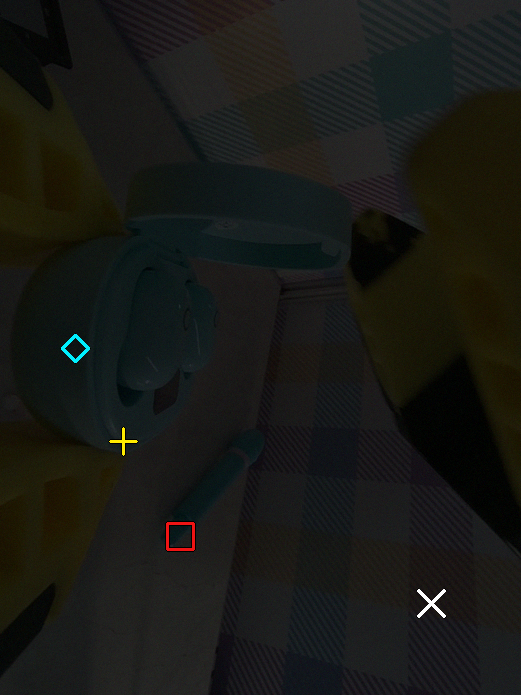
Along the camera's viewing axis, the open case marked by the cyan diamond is 5.9cm out.
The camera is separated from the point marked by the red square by 50.2cm.
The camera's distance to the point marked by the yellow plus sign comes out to 7.0cm.
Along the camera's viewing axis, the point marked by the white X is 59.8cm out.
